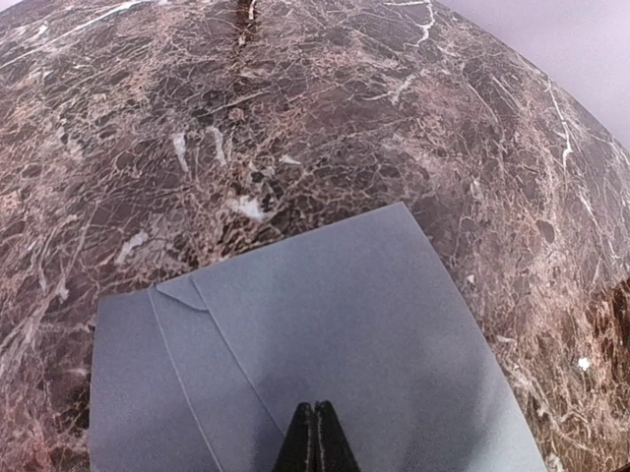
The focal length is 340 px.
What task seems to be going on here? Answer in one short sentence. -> A gripper seems to be reaching towards a flat grey paper item, perhaps to handle it.
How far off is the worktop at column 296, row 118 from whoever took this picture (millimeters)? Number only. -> 159
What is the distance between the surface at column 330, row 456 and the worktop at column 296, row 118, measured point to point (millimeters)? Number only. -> 143
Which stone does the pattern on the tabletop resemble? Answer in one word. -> Marble
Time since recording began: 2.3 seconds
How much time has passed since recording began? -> 2.3 seconds
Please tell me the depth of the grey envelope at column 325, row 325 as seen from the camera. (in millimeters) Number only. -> 112
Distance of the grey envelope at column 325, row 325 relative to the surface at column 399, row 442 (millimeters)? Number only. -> 49
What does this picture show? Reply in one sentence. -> A flat grey item that looks like a folded paper envelope or sleeve lies on a brown, white-veined surface, with the dark tip of a gripper at the bottom edge.
